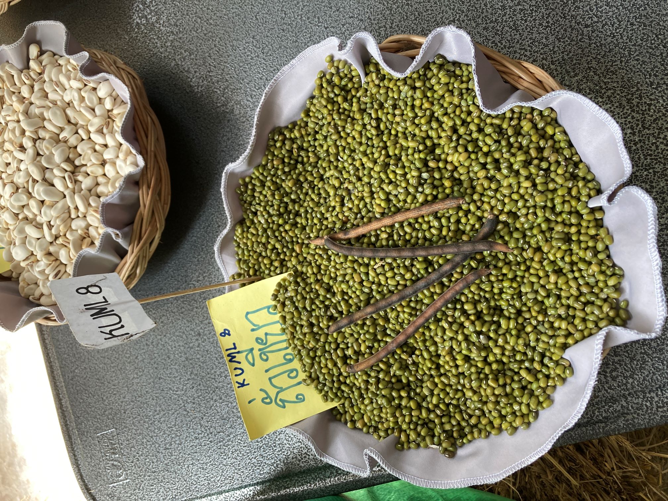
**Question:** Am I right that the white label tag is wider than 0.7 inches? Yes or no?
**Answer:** Yes

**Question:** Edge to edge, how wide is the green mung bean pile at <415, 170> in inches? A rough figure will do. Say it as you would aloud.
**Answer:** Eight inches

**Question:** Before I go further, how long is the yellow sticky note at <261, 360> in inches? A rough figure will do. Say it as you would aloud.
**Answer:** Three inches

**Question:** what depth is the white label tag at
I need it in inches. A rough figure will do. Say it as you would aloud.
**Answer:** Eleven inches

